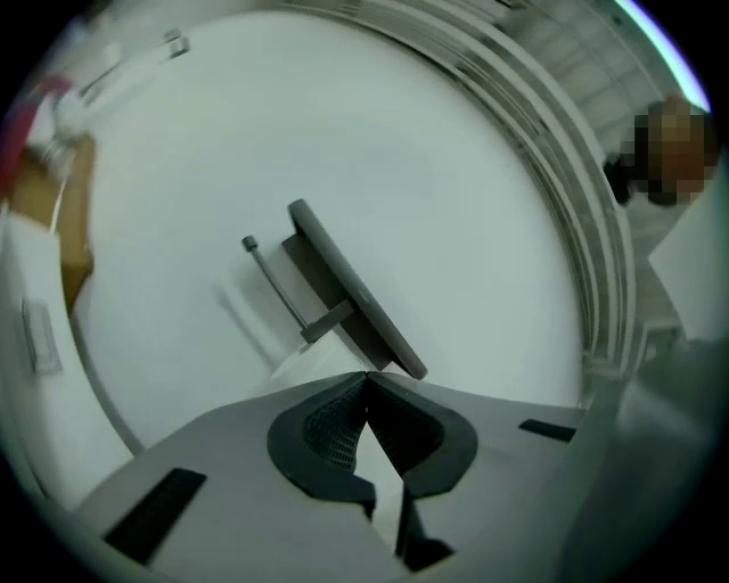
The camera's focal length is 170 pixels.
Taking the point at (x=259, y=304) as the reference, how far behind it is the point at (x=512, y=264) in depth?
219 millimeters
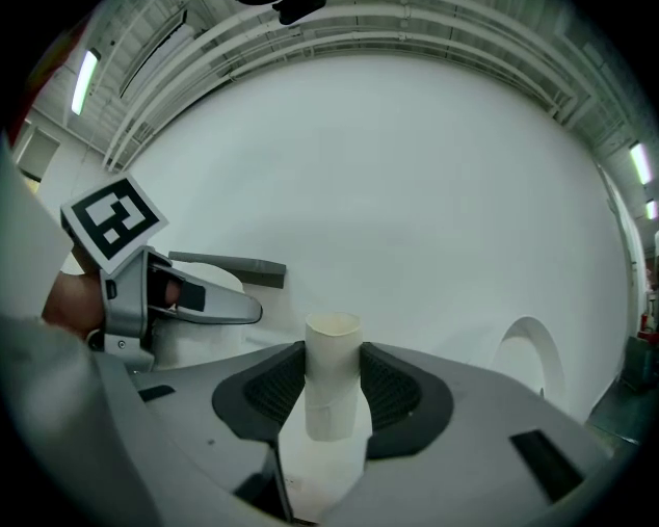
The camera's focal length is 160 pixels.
Taking the point at (x=235, y=294) as the reference, how far behind it is the point at (x=474, y=301) in depth?
116 millimeters
